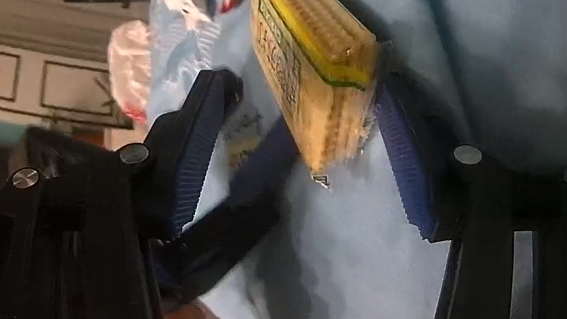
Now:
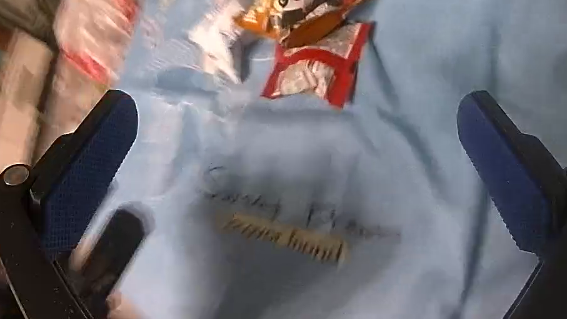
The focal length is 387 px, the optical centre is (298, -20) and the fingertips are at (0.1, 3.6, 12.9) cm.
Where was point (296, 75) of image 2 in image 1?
out of view
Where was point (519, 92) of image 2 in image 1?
out of view
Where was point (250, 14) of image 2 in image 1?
out of view
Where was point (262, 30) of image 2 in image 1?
out of view
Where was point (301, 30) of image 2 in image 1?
out of view
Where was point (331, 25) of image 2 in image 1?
out of view
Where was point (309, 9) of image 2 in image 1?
out of view
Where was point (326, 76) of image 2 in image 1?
out of view
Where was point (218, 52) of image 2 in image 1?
[185, 3]
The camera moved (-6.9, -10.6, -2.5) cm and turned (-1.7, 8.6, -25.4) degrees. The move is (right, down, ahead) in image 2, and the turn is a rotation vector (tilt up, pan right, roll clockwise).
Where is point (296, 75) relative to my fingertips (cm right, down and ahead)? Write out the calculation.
In image 1: out of view, so can't triangulate
Estimated depth ≈ 26.4 cm
Right of the camera ≈ -0.1 cm
Down from the camera ≈ 6.7 cm
Offset = (right, down, depth) - fingertips = (-0.1, 6.7, 26.4) - (0.1, 3.6, 12.9) = (-0.2, 3.1, 13.5) cm
Between the fingers? no
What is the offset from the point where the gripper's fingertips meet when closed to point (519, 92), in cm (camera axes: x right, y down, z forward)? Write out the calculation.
In image 1: out of view, so can't triangulate
Estimated depth ≈ 17.2 cm
Right of the camera ≈ 11.5 cm
Down from the camera ≈ 5.8 cm
Offset = (right, down, depth) - fingertips = (11.5, 5.8, 17.2) - (0.1, 3.6, 12.9) = (11.4, 2.2, 4.3) cm
Between the fingers? no
